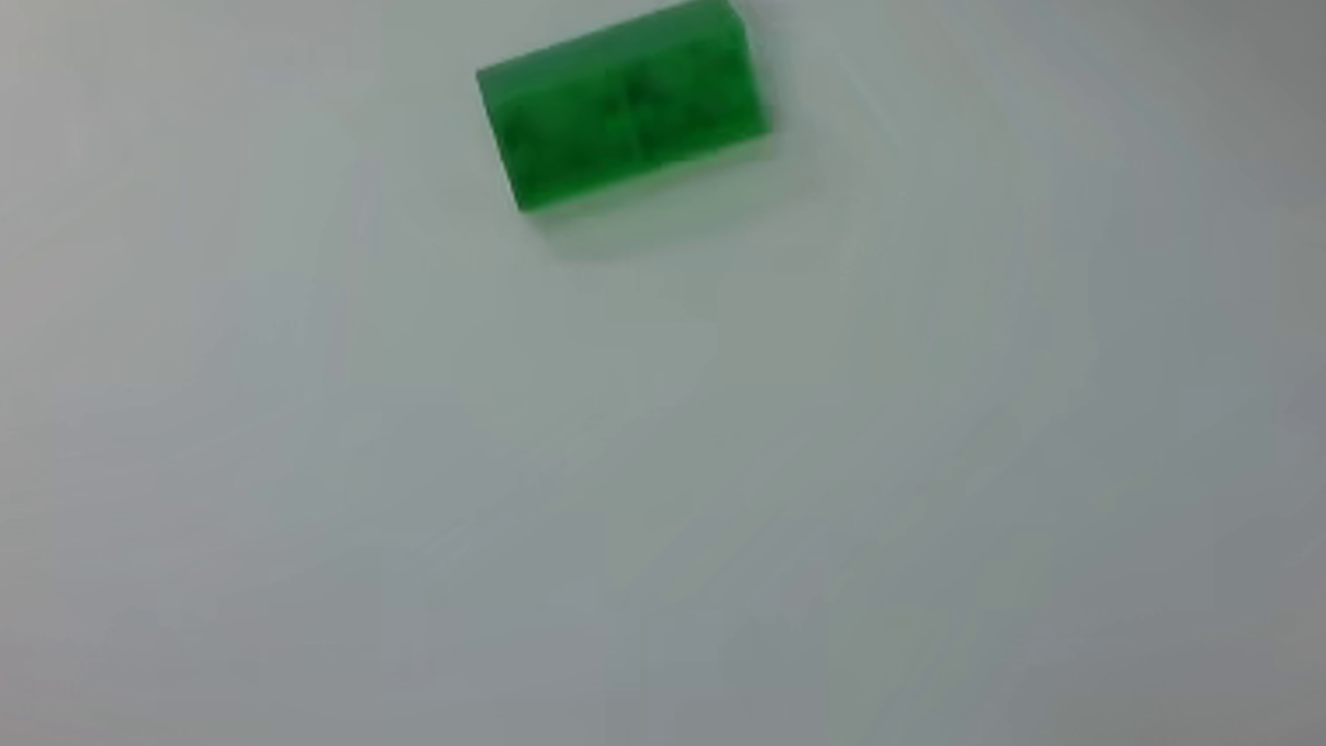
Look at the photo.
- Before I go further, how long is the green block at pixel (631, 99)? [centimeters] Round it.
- I make the green block at pixel (631, 99) about 3cm.
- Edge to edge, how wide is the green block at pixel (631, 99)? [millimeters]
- Something like 17mm.
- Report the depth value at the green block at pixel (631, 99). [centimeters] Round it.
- It's roughly 25cm from the lens.
